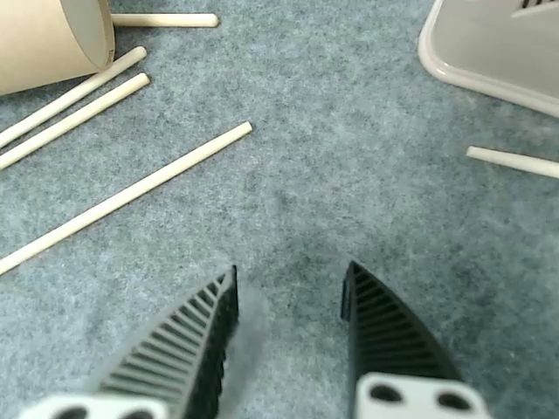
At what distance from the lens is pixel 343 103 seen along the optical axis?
17.0cm

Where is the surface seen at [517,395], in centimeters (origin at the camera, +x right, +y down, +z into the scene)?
(9.1, 7.0, 14.6)

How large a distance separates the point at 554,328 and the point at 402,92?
0.355ft

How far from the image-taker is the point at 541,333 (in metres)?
0.149

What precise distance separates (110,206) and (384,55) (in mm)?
133

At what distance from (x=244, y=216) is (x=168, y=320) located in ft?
0.238

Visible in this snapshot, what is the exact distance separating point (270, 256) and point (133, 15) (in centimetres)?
12.5

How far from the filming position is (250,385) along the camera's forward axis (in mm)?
155

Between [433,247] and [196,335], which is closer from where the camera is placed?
[196,335]

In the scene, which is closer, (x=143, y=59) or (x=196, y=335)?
(x=196, y=335)

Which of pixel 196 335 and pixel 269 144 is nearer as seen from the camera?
pixel 196 335

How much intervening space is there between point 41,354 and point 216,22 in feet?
0.524

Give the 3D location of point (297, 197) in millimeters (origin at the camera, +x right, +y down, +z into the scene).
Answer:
(11, -4, 165)

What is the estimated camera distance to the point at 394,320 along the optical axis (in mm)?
98

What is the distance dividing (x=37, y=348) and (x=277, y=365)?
99 mm

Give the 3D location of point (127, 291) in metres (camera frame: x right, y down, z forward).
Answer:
(-0.059, 0.035, 0.164)

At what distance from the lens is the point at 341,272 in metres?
0.158

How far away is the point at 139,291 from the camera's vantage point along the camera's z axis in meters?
0.164

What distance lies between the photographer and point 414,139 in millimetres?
164

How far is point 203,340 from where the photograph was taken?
0.092 m

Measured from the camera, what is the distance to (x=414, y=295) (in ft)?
0.507
